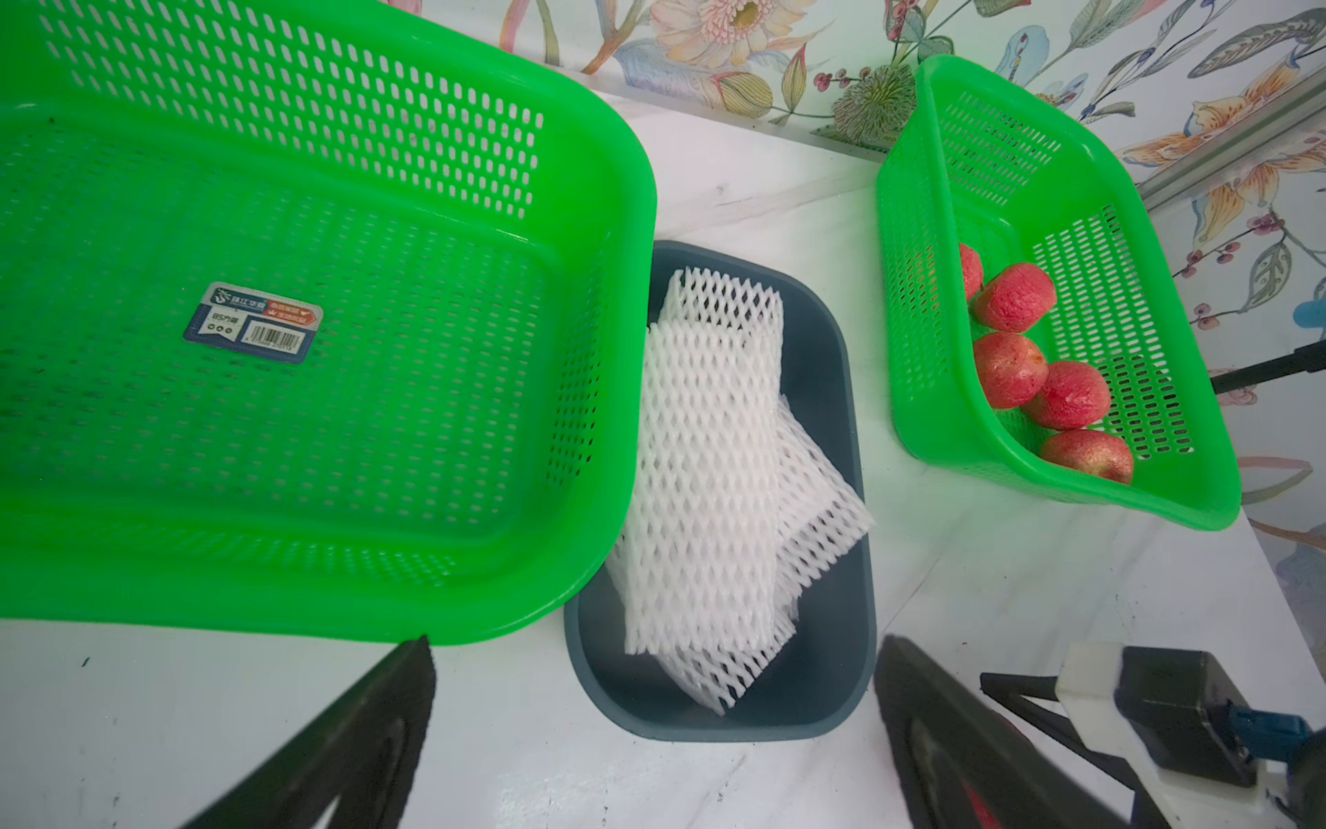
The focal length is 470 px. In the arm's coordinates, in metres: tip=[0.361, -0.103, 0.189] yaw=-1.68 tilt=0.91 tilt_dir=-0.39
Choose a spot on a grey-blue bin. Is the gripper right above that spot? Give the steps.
Grey-blue bin: at (833, 646)
Going straight down, the gripper lands at: (569, 638)
Offset right in the picture ≈ 0.146 m
Offset up in the picture ≈ -0.008 m
Picture right, in the arm's axes = (cos(yaw), sin(yaw)) = (cos(-1.68), sin(-1.68)) = (-0.109, -0.994)
Picture up, in the arm's axes = (-sin(yaw), cos(yaw)) = (0.994, -0.109)
Move = offset right × picture right + offset up × picture up = 0.146 × (-0.109, -0.994) + (-0.008) × (0.994, -0.109) = (-0.024, -0.144) m
New position = tip + move = (0.361, -0.103) + (-0.024, -0.144) = (0.337, -0.247) m
Length of the move = √((-0.024)² + (-0.144)²) = 0.146 m
Lined up (within 0.02 m)? 0.146 ≥ 0.02, so no
